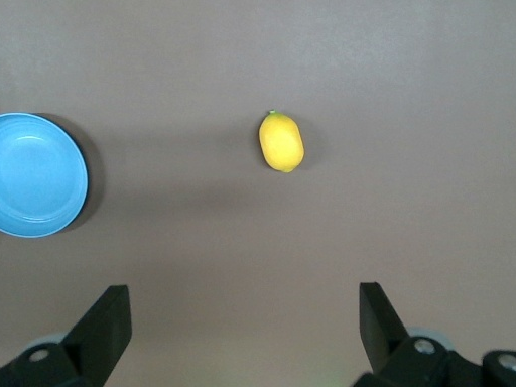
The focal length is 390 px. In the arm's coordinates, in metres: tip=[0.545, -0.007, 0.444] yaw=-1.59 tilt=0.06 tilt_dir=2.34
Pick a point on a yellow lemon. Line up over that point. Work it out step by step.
Yellow lemon: at (281, 142)
Where the gripper would land: (272, 145)
Offset right in the image ≈ 0.013 m
Offset up in the image ≈ 0.004 m
Image right, in the arm's axes = (cos(yaw), sin(yaw)) = (cos(-1.59), sin(-1.59)) = (-0.019, -1.000)
Image up, in the arm's axes = (-sin(yaw), cos(yaw)) = (1.000, -0.019)
Move = offset right × image right + offset up × image up = 0.013 × (-0.019, -1.000) + 0.004 × (1.000, -0.019) = (0.004, -0.013) m
New position = tip + move = (0.545, -0.007) + (0.004, -0.013) = (0.549, -0.020) m
Distance to move = √(0.004² + (-0.013)²) = 0.014 m
Lined up already (within 0.02 m)? 0.014 < 0.02, so yes
